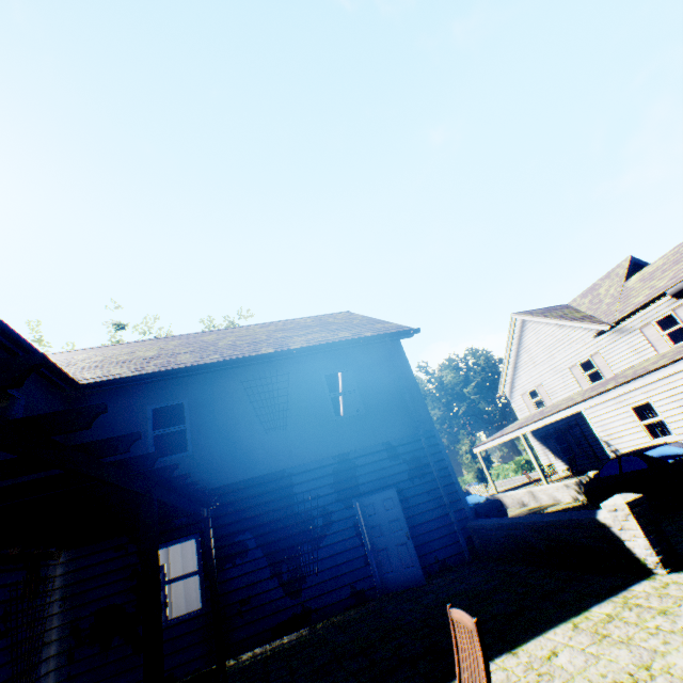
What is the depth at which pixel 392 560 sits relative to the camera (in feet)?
28.1

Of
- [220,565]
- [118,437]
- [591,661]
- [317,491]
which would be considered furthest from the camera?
[317,491]

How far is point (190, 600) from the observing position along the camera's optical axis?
604 inches

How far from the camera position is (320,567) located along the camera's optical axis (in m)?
8.41

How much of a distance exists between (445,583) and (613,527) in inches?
154

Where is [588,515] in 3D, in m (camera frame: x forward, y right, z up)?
(5.92, 4.28, -3.03)

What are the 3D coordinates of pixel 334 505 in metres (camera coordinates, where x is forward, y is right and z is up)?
(9.16, -0.19, -4.39)

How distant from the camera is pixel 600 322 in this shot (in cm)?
1984

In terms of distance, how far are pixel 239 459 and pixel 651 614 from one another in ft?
27.2

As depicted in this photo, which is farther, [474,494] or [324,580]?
[474,494]

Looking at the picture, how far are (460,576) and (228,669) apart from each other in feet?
17.0

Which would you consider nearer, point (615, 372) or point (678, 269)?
point (678, 269)

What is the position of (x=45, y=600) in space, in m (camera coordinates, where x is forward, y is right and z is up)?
(6.91, -5.99, -5.24)

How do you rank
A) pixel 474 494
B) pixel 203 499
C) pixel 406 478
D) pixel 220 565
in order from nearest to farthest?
pixel 203 499
pixel 220 565
pixel 406 478
pixel 474 494

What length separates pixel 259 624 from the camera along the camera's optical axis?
7676 mm

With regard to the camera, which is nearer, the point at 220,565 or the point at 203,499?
the point at 203,499

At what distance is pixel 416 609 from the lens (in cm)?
664

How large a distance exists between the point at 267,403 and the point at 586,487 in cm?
1224

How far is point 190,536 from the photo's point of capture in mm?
8227

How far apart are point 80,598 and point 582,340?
25.5 meters

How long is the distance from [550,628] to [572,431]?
22.6 meters

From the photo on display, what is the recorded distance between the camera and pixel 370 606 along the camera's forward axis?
780 cm

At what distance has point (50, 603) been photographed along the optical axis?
7.09m
